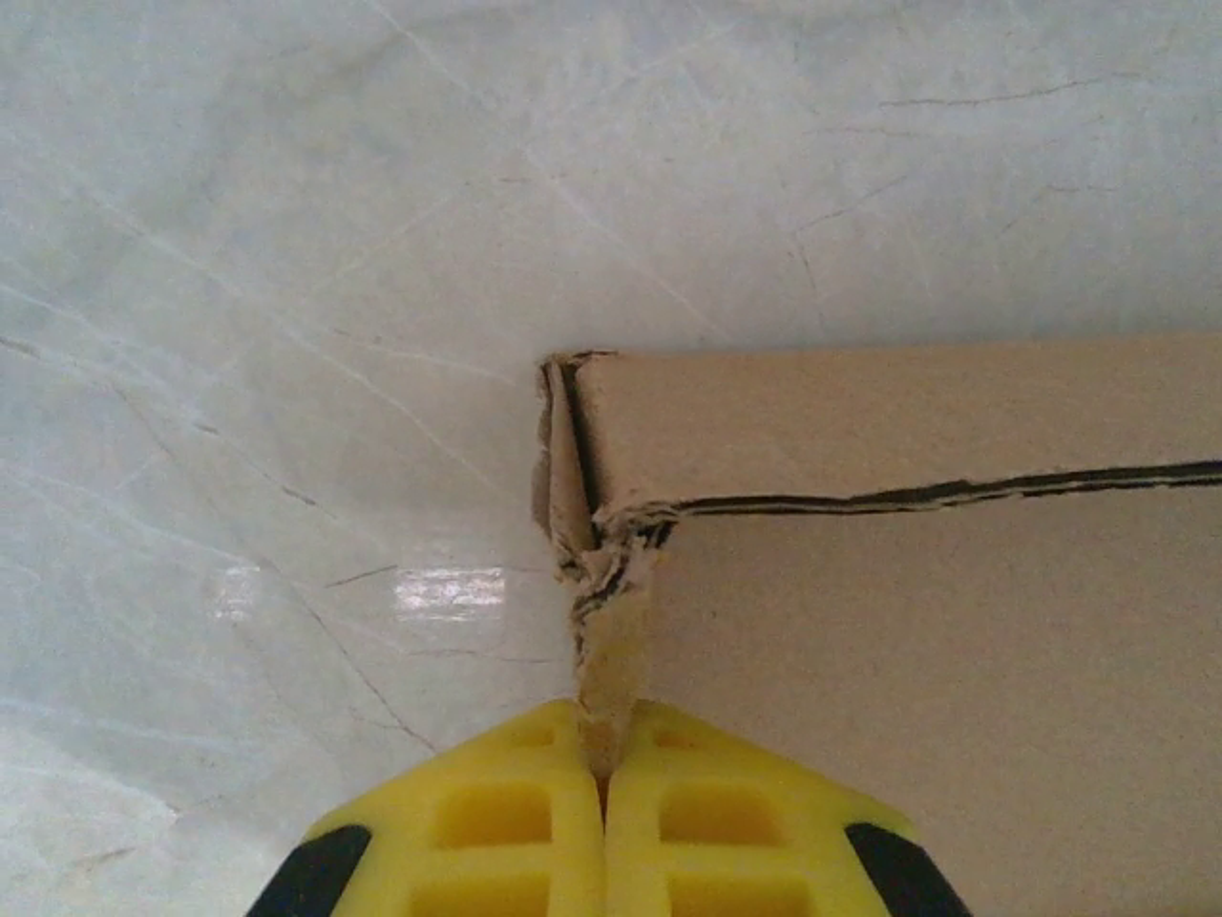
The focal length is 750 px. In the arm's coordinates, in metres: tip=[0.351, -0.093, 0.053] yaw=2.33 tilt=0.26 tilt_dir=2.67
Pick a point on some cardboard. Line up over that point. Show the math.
Cardboard: pixel (923, 568)
Where the gripper would land: (553, 600)
Offset right in the image ≈ 0.069 m
Offset up in the image ≈ -0.004 m
Image right, in the arm's axes = (cos(yaw), sin(yaw)) = (cos(2.33), sin(2.33)) = (-0.688, 0.725)
Image up, in the arm's axes = (-sin(yaw), cos(yaw)) = (-0.725, -0.688)
Move = offset right · image right + offset up · image up = 0.069 · (-0.688, 0.725) + (-0.004) · (-0.725, -0.688) = (-0.045, 0.053) m
Target = tip + move = (0.351, -0.093) + (-0.045, 0.053) = (0.306, -0.040) m
Distance to move = √((-0.045)² + 0.053²) = 0.070 m
Lined up before moving (within 0.02 m)? 0.070 ≥ 0.02, so no
